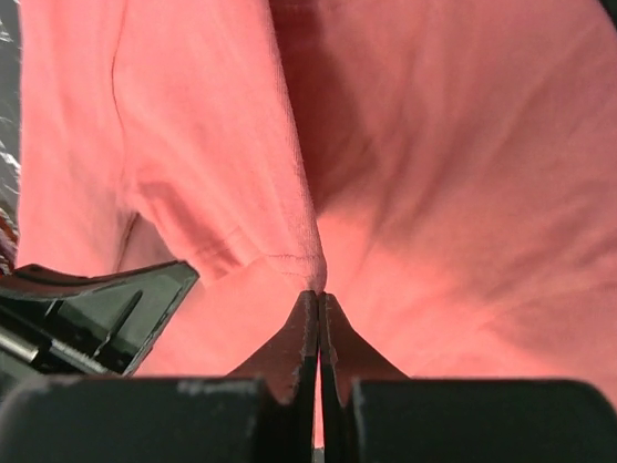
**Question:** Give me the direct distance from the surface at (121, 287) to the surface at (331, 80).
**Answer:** 7.3in

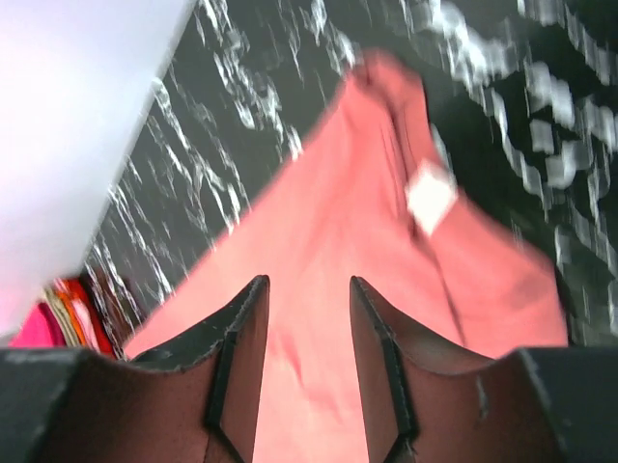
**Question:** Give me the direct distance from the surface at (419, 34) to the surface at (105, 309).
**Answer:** 28.7in

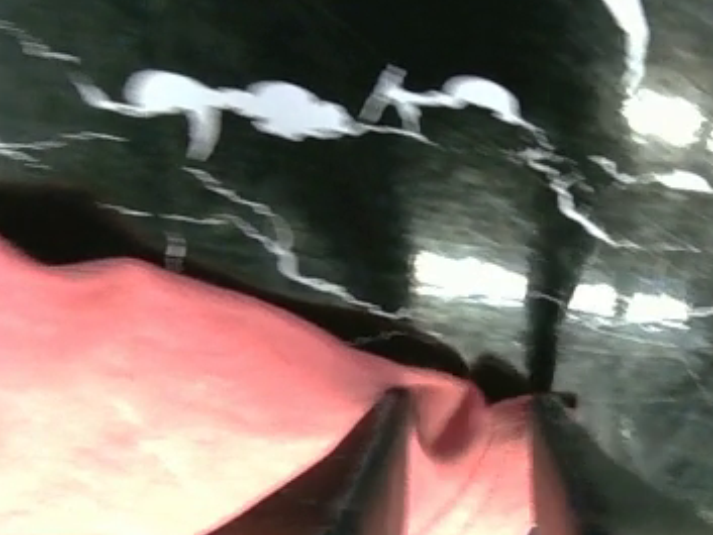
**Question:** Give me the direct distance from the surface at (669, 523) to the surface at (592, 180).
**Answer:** 2.1in

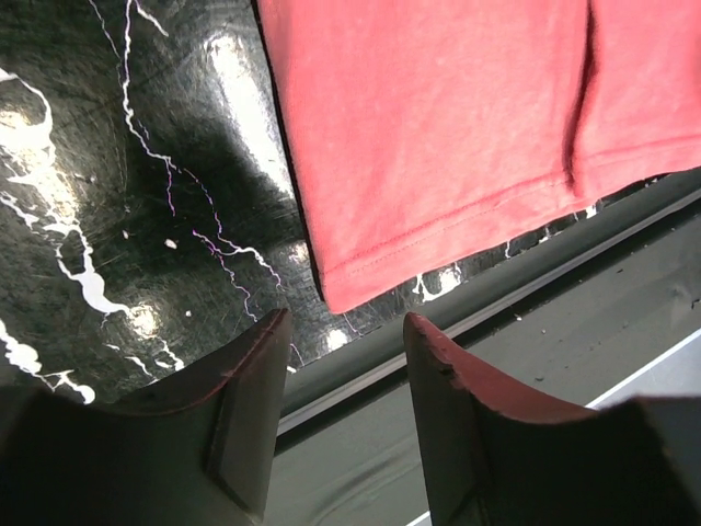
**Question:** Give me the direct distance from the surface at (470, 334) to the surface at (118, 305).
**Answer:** 7.2in

